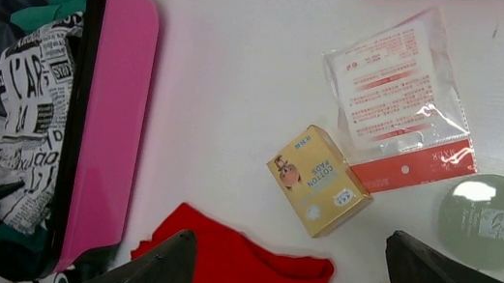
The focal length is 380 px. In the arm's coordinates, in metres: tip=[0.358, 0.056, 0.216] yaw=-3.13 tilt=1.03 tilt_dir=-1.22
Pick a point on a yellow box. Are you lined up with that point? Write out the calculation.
Yellow box: pixel (318, 181)
Going straight down, the gripper lands at: (416, 223)
Gap right in the picture ≈ -0.083 m
Gap up in the picture ≈ 0.041 m
Picture right, in the arm's axes = (cos(yaw), sin(yaw)) = (cos(-3.13), sin(-3.13)) = (-1.000, -0.012)
Picture up, in the arm's axes = (-sin(yaw), cos(yaw)) = (0.012, -1.000)
Move = gap right × picture right + gap up × picture up = -0.083 × (-1.000, -0.012) + 0.041 × (0.012, -1.000) = (0.083, -0.040) m
New position = tip + move = (0.358, 0.056) + (0.083, -0.040) = (0.441, 0.016) m
Length of the move = √(0.083² + (-0.040)²) = 0.092 m
Lined up (within 0.02 m)? 0.092 ≥ 0.02, so no
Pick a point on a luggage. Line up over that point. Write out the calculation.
Luggage: pixel (112, 111)
Going straight down, the gripper lands at: (416, 223)
Gap right in the picture ≈ -0.344 m
Gap up in the picture ≈ 0.138 m
Picture right, in the arm's axes = (cos(yaw), sin(yaw)) = (cos(-3.13), sin(-3.13)) = (-1.000, -0.012)
Picture up, in the arm's axes = (-sin(yaw), cos(yaw)) = (0.012, -1.000)
Move = gap right × picture right + gap up × picture up = -0.344 × (-1.000, -0.012) + 0.138 × (0.012, -1.000) = (0.346, -0.134) m
New position = tip + move = (0.358, 0.056) + (0.346, -0.134) = (0.704, -0.078) m
Length of the move = √(0.346² + (-0.134)²) = 0.371 m
Lined up to begin with (within 0.02 m)? 0.371 ≥ 0.02, so no
